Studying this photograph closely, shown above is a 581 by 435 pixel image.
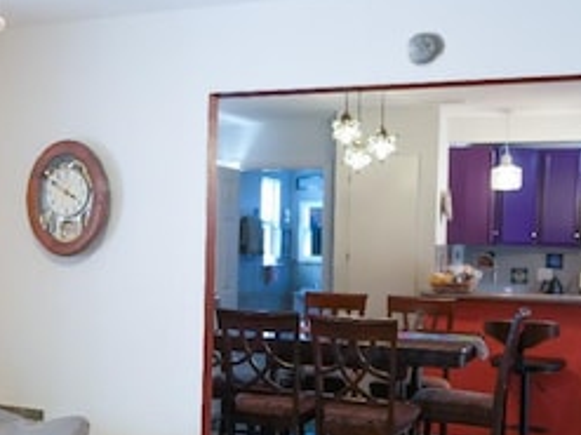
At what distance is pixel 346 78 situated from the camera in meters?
3.63

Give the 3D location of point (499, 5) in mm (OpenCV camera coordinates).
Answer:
(749, -773, 3467)

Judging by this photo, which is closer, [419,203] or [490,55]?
[490,55]

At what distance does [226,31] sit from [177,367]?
1447mm

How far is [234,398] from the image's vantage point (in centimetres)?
449

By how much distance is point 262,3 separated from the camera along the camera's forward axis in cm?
372

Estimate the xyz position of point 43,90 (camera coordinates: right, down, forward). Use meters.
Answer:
(-1.15, -0.59, 4.01)

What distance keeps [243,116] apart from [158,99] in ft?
11.6

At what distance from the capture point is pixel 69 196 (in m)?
3.92

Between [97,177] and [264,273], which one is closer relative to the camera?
[97,177]

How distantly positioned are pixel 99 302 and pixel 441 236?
4.10 metres

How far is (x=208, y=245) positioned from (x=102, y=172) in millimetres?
587

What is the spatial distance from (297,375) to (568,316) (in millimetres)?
2464

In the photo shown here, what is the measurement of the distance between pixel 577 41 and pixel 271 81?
3.72 ft

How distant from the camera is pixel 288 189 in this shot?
918cm

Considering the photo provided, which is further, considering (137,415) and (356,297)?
(356,297)

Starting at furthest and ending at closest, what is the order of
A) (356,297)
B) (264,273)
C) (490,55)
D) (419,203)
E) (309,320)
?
(264,273), (419,203), (356,297), (309,320), (490,55)

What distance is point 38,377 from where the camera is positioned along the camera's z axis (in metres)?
3.97

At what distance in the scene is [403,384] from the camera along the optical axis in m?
4.93

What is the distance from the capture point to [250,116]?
740 centimetres

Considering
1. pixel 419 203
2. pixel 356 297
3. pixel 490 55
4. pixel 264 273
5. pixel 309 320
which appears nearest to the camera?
pixel 490 55

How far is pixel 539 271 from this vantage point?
7993 millimetres

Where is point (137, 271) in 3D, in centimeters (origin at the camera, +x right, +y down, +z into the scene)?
(-68, 24, 384)
